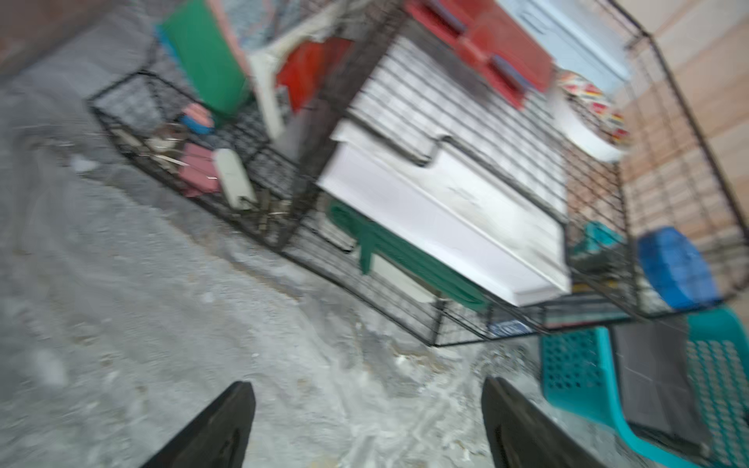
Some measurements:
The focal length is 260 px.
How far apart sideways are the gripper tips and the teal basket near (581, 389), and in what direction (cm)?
Close to 24.4 cm right.
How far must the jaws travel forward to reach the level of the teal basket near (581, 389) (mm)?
It's 132 mm.
